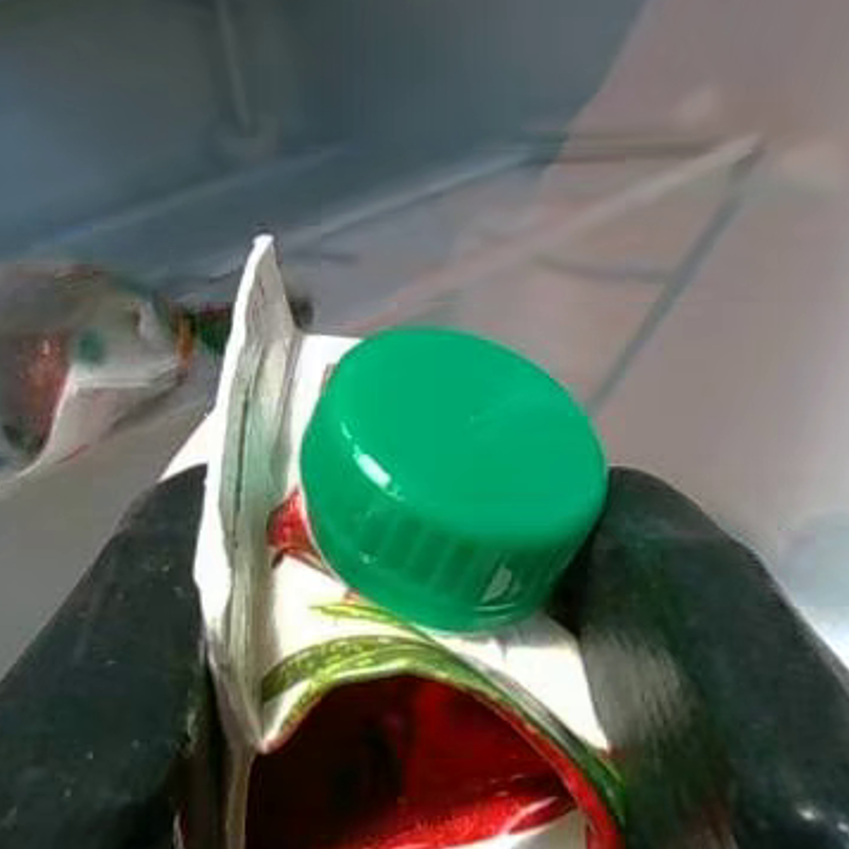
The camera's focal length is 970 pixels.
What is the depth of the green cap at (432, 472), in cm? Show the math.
True size ~ 2.4 cm
Endpoints: (315, 413), (578, 545)
Size in pixels = sqrt((578 - 315)**2 + (545 - 413)**2) = 294 px
Distance = focal length * true size / size in pixels = 970 * 2.4 / 294 = 7.9 cm
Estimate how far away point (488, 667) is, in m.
0.079
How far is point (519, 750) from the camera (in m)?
0.079
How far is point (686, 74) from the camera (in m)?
0.309
